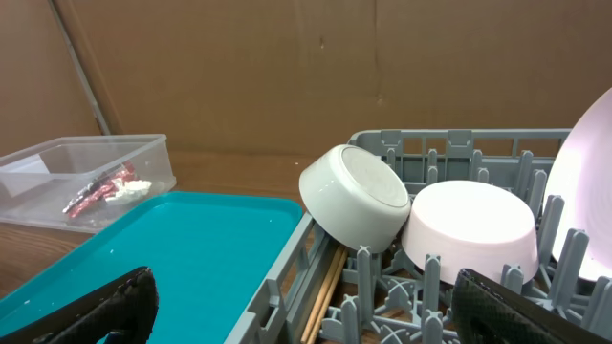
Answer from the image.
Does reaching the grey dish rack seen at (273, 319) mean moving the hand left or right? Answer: Left
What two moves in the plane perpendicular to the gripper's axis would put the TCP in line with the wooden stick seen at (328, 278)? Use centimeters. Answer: Right 2.4 centimeters, then down 15.0 centimeters
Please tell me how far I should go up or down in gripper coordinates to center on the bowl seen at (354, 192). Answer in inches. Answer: Down 2.2 inches
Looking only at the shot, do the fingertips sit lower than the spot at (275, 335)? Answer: No
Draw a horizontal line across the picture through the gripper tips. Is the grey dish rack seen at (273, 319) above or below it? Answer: Below
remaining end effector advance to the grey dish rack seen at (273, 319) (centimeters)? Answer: 7.9 centimeters
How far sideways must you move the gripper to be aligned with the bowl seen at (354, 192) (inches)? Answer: Right 1.7 inches
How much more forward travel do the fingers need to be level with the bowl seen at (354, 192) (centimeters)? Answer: 16.3 centimeters
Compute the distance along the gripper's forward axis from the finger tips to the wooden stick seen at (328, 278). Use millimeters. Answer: 160 millimeters
